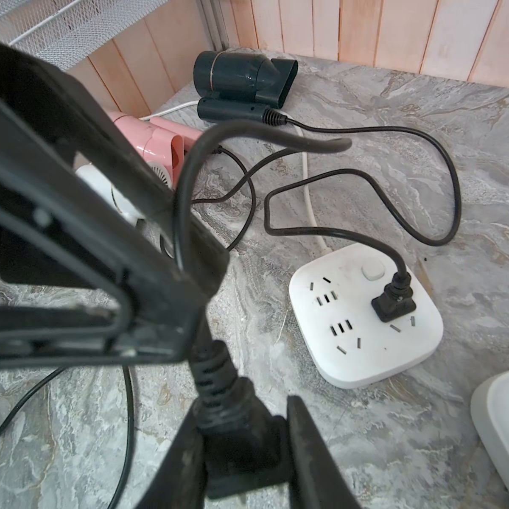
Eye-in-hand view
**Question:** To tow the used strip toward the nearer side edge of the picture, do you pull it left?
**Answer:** no

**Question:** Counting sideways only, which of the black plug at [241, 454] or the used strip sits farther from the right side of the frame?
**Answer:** the black plug

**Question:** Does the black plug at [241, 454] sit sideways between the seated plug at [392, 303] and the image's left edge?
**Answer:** yes

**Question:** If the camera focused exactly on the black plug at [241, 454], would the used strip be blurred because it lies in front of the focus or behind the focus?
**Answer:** behind the focus

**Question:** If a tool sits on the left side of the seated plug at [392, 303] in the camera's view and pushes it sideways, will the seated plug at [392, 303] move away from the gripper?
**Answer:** yes

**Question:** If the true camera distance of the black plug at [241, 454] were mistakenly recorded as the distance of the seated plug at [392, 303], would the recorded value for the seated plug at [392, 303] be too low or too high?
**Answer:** too low

